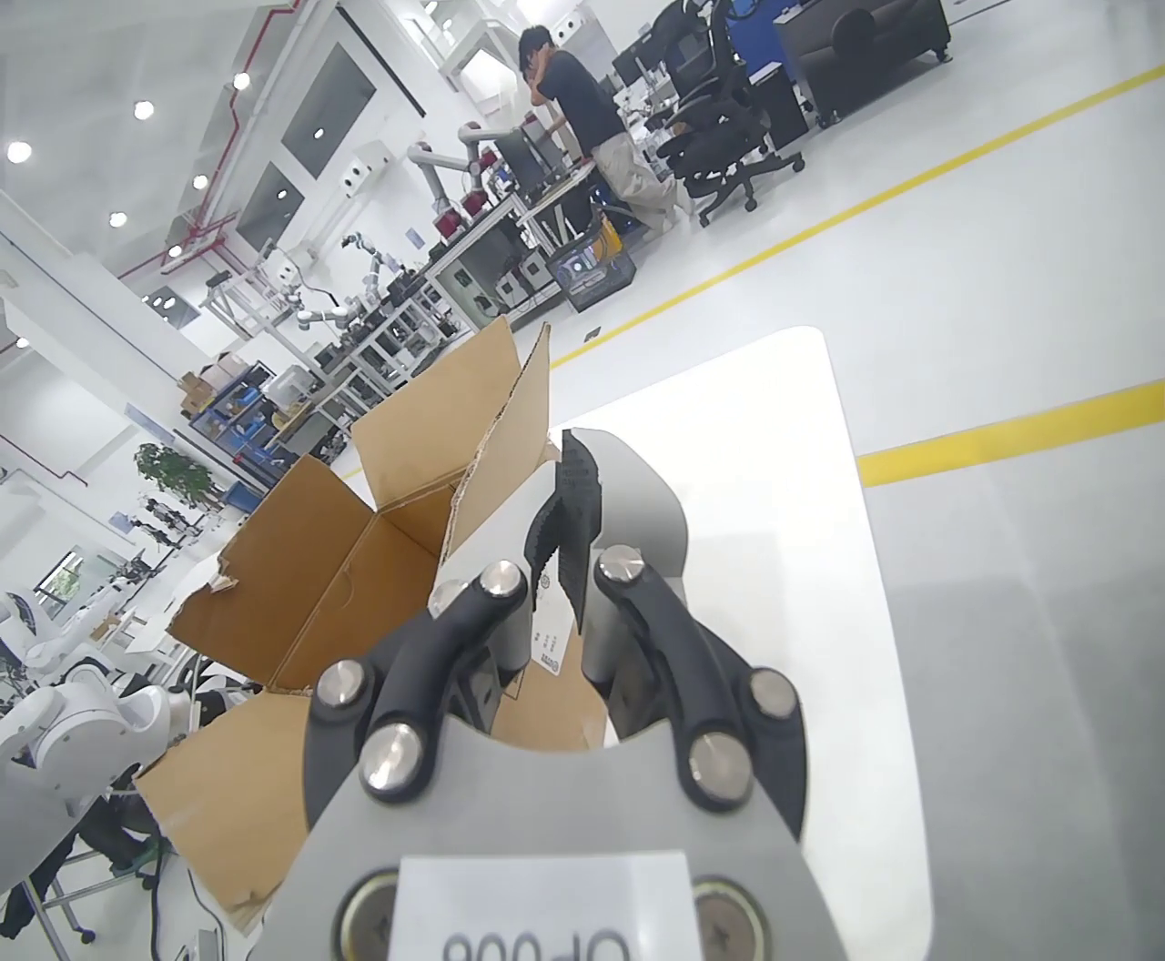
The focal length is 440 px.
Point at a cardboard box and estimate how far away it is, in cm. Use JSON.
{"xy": [325, 575], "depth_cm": 50.2}
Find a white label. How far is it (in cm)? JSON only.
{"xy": [608, 905], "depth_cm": 4.4}
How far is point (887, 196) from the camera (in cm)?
175.6
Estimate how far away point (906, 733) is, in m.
0.229
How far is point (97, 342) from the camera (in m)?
3.474
